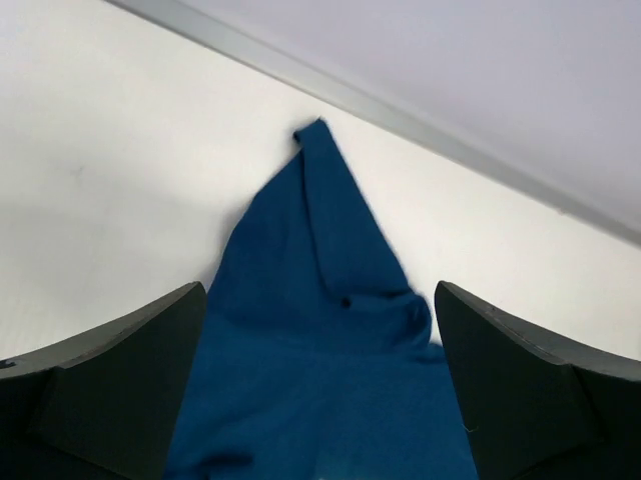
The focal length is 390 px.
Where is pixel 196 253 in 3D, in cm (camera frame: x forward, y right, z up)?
(26.7, -8.6, -0.5)

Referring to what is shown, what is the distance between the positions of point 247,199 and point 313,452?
0.19 meters

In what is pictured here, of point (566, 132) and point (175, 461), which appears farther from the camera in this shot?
point (566, 132)

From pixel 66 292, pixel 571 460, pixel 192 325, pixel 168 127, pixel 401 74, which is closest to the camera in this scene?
pixel 571 460

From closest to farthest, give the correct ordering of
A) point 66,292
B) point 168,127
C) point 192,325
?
point 192,325 < point 66,292 < point 168,127

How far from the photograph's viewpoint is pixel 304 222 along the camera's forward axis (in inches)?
11.69

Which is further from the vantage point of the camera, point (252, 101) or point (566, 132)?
point (566, 132)

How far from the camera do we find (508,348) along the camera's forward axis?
91mm

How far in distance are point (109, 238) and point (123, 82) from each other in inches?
4.17

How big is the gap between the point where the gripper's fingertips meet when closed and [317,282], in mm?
150

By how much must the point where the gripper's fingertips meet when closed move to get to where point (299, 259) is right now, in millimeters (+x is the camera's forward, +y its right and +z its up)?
(144, -15, 7)

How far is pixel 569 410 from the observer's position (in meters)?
0.07

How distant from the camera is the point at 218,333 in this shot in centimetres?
26.6

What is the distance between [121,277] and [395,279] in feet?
0.66

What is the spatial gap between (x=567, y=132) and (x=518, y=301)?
16.8 cm

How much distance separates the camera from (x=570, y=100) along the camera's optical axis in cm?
31.2

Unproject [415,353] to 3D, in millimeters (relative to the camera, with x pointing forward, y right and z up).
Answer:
(330, 78, -90)

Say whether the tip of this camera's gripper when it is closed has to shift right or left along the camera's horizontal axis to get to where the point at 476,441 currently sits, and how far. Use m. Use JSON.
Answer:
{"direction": "right", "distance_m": 0.046}

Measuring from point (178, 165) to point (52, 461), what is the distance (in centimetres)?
22.6

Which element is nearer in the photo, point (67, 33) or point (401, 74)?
point (67, 33)

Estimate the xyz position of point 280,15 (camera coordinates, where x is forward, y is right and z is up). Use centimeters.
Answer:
(28.7, -3.1, 17.0)

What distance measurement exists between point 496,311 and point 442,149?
298mm

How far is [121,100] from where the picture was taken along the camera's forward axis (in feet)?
0.85

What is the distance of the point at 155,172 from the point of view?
0.861 ft

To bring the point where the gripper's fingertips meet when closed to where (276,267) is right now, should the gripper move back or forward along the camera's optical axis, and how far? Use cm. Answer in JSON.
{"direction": "forward", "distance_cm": 13.7}

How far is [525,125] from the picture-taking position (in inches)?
14.06

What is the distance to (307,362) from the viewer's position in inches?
11.53
